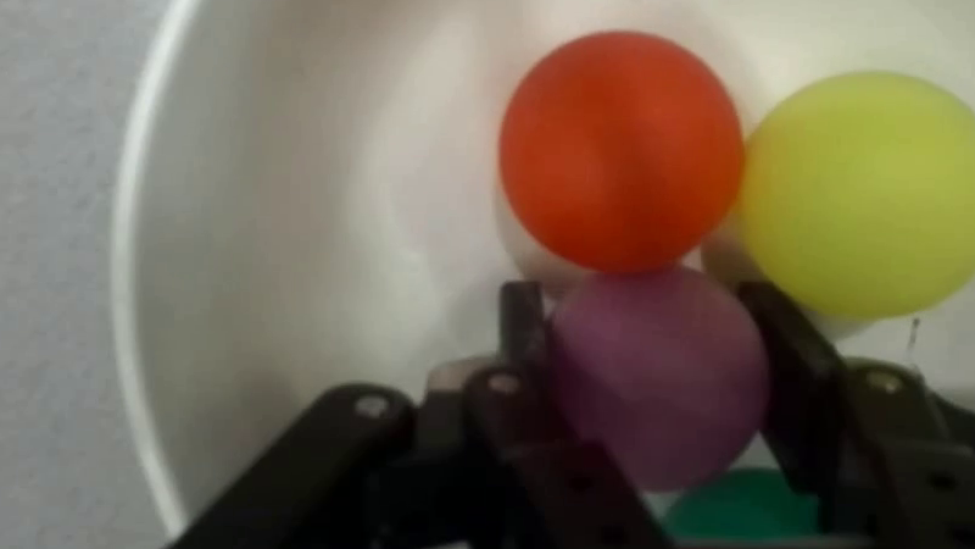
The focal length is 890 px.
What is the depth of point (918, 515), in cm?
9.1
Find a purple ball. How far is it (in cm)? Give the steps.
Pixel: (662, 382)
Edges: (651, 273), (676, 490)
Size in the image = sqrt((676 - 651)^2 + (490 - 273)^2) = 218 px
True size ≈ 3.5 cm
Distance = focal length * true size / size in the image = 890 * 3.5 / 218 = 14.3 cm
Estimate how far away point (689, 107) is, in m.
0.138
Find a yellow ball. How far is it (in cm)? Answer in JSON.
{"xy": [875, 194], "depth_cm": 13.3}
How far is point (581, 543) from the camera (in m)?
0.088
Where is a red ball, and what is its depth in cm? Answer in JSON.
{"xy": [620, 151], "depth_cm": 13.8}
